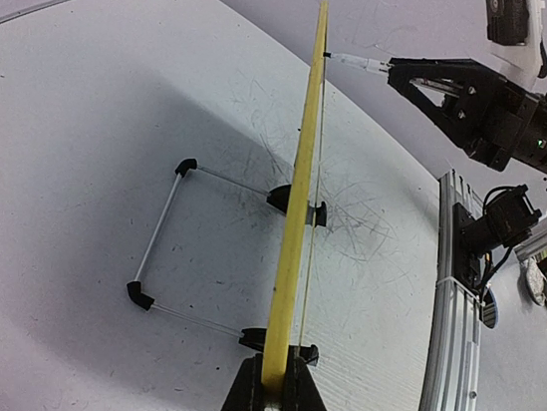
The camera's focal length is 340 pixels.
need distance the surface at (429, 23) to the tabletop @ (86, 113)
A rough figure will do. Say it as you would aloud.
fifty-seven centimetres
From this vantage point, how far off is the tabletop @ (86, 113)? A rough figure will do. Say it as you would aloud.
thirty-one centimetres
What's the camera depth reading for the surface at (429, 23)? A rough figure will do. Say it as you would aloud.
fifty-one centimetres
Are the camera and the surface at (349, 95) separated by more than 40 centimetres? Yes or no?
yes
